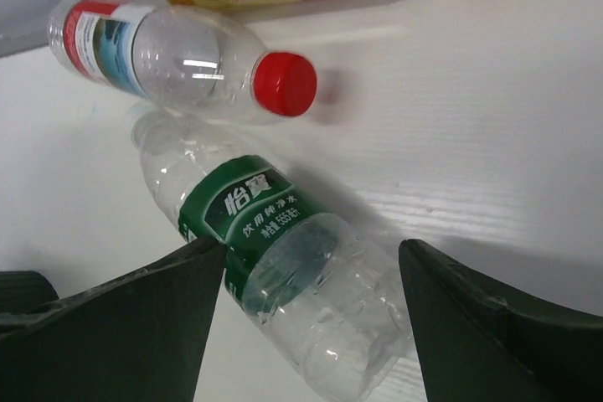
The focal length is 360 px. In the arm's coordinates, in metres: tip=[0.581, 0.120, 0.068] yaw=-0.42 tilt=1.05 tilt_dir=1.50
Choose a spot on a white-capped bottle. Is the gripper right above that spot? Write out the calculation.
White-capped bottle: at (312, 280)
Spot straight below the gripper: (317, 243)
Offset right in the image: about -0.001 m
Offset up in the image: about -0.015 m
Image right, in the arm's axes = (cos(yaw), sin(yaw)) = (cos(-0.42), sin(-0.42)) = (0.913, -0.408)
Image up, in the arm's axes = (-sin(yaw), cos(yaw)) = (0.408, 0.913)
Move = offset right * image right + offset up * image up = -0.001 * (0.913, -0.408) + (-0.015) * (0.408, 0.913) = (-0.007, -0.013) m
New position = tip + move = (0.581, 0.120) + (-0.007, -0.013) = (0.574, 0.107) m
Length of the move = sqrt((-0.007)^2 + (-0.013)^2) = 0.015 m
Lined up (within 0.02 m)? 0.015 < 0.02, so yes
